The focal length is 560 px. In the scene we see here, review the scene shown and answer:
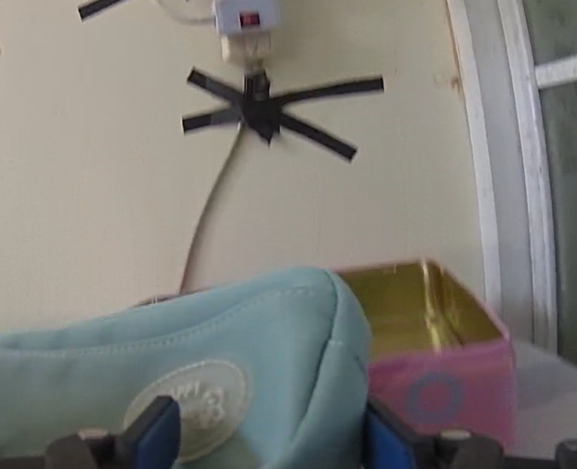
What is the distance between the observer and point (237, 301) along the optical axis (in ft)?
0.540

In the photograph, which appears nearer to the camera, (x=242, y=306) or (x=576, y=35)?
(x=242, y=306)

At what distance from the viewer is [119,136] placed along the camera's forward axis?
611 millimetres

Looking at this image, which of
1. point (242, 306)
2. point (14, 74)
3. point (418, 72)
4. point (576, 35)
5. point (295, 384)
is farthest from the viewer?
point (418, 72)

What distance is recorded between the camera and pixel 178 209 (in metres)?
0.626

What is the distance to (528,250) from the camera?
637mm

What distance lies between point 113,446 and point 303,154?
0.560 m

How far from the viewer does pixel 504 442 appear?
269 mm

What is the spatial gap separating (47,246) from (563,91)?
0.597 metres

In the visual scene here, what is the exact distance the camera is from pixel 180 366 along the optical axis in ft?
0.524

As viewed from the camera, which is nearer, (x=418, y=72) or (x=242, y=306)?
(x=242, y=306)

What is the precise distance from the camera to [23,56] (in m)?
0.585

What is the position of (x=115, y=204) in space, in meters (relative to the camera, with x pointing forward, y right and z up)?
(0.616, -0.196, 0.036)

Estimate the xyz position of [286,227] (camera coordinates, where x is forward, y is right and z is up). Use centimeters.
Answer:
(64.4, -0.2, 0.8)

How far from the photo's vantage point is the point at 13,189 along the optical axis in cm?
59.8

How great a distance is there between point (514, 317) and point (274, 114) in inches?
14.89

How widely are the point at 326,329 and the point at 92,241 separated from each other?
529 mm

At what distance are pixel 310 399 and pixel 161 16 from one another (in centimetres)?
57.8

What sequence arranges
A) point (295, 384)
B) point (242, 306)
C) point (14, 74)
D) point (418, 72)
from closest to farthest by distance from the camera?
point (295, 384)
point (242, 306)
point (14, 74)
point (418, 72)

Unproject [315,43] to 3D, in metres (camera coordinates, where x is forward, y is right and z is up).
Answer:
(0.631, 0.032, 0.223)

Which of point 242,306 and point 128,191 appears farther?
point 128,191

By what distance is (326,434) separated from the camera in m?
0.120

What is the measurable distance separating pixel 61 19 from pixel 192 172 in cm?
24.5
